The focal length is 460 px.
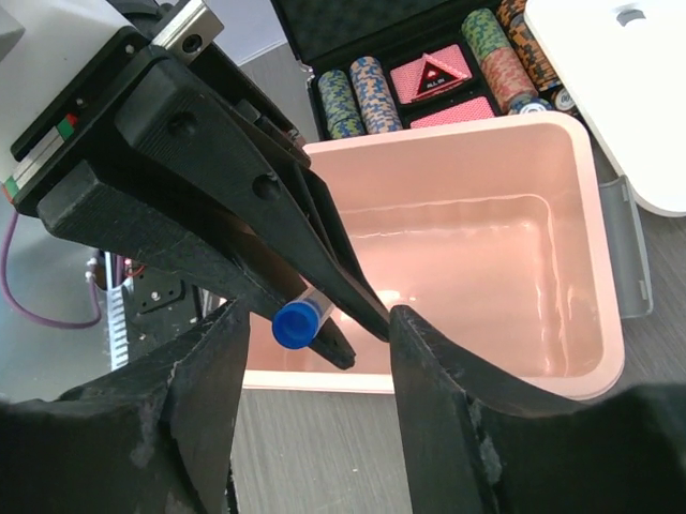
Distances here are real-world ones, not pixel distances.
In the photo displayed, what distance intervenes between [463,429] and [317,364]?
0.42m

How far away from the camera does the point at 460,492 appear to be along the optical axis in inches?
2.72

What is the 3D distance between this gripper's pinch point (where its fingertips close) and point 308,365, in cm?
34.3

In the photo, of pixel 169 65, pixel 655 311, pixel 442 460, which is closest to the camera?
pixel 442 460

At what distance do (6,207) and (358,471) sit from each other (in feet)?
2.34

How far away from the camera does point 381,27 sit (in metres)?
0.58

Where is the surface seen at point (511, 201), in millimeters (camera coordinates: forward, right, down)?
(461, 165, -54)

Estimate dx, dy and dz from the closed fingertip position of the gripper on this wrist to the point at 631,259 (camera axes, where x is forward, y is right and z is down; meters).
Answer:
(0.170, 0.204, -0.015)

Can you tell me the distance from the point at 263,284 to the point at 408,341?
64mm

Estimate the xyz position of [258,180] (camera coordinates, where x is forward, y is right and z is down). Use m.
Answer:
(0.140, -0.026, -0.023)

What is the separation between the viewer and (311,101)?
60.3cm

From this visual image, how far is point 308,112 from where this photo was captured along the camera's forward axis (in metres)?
0.63

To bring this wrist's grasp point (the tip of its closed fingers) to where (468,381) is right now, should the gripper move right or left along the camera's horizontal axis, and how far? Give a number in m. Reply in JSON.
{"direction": "right", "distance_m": 0.031}

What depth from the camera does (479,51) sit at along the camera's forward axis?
53.7 cm

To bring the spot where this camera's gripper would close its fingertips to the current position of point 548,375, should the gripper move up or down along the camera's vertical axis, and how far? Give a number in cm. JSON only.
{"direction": "down", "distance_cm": 8.7}

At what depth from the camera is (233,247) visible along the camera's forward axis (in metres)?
0.15

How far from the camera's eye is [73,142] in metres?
0.12

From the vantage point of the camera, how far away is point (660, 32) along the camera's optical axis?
496mm

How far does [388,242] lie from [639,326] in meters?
0.25

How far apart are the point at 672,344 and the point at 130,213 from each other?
45.1cm

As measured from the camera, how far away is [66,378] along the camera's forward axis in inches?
22.93

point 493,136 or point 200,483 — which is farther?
point 493,136

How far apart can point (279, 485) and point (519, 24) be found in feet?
1.84

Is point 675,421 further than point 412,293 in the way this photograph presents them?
No

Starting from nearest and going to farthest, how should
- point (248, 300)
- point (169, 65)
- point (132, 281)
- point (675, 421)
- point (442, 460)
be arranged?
1. point (675, 421)
2. point (442, 460)
3. point (169, 65)
4. point (248, 300)
5. point (132, 281)

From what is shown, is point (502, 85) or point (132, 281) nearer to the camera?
point (502, 85)

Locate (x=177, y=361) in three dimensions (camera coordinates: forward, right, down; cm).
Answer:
(9.1, -3.3, 2.1)
